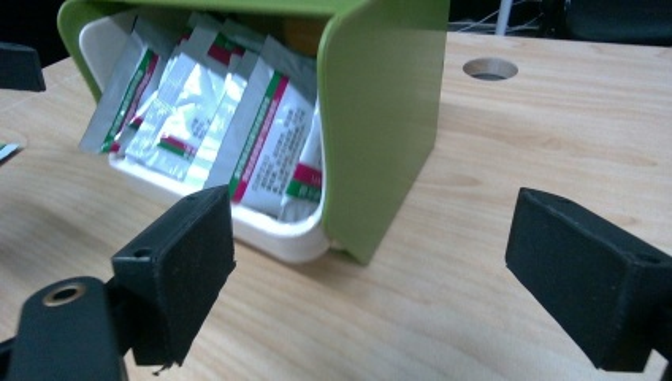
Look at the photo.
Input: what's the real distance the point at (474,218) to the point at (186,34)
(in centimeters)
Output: about 18.6 cm
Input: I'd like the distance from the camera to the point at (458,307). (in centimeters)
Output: about 16.4 cm
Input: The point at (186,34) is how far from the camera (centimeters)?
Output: about 17.2 cm
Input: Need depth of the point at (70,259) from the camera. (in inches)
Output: about 8.4 in
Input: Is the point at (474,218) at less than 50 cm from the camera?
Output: yes
